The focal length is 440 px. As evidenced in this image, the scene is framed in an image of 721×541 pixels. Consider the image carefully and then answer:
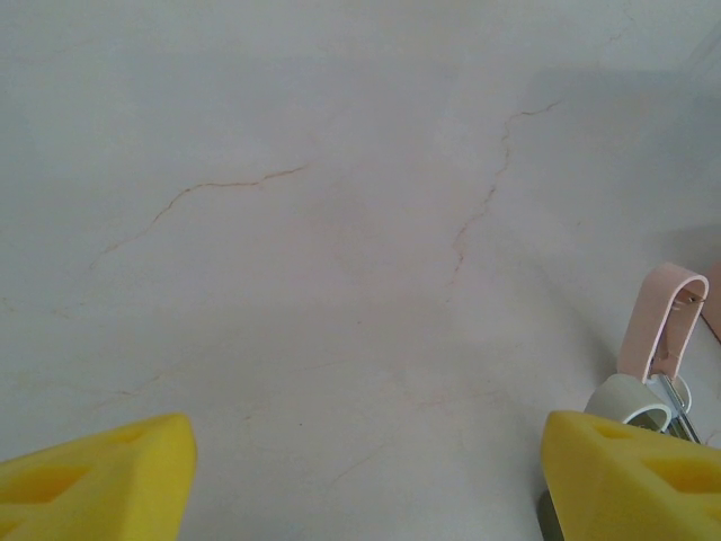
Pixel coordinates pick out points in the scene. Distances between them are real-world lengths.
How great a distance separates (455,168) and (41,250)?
0.238 m

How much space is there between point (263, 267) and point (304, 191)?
58mm

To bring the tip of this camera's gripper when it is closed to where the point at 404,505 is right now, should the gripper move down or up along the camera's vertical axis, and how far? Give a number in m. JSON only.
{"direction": "down", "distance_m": 0.062}

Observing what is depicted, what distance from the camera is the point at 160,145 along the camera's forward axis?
255 millimetres

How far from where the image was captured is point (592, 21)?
0.449m

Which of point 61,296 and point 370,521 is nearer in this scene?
point 370,521

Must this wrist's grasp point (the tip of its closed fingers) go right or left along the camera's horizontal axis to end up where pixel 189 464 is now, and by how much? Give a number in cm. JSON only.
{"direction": "left", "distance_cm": 3.8}

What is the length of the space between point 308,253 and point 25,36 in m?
0.235

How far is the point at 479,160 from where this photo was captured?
303 millimetres

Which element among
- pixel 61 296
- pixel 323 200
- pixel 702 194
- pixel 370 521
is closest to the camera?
pixel 370 521

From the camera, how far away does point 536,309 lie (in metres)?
0.247

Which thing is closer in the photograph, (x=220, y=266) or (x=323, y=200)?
(x=220, y=266)

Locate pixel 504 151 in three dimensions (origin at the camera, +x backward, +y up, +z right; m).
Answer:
(-0.313, 0.084, 0.101)

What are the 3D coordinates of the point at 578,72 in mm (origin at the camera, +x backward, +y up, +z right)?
(-391, 175, 193)

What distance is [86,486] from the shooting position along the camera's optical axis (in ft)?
0.208

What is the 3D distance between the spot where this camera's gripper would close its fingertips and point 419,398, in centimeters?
11.9

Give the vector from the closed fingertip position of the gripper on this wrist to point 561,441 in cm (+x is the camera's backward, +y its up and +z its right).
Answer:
(0.8, 0.2, 3.7)

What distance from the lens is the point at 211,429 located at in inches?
7.17

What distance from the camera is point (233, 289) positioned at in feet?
0.713

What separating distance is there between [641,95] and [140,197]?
16.46 inches

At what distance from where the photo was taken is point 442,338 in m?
0.226

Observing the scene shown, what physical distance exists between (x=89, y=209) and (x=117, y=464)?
0.195 m

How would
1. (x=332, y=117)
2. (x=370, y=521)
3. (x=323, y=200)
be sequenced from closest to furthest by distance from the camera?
(x=370, y=521)
(x=323, y=200)
(x=332, y=117)

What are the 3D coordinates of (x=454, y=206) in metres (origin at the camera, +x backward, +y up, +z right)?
(-0.275, 0.039, 0.058)

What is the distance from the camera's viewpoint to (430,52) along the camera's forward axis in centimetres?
36.0

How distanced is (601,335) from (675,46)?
392 mm
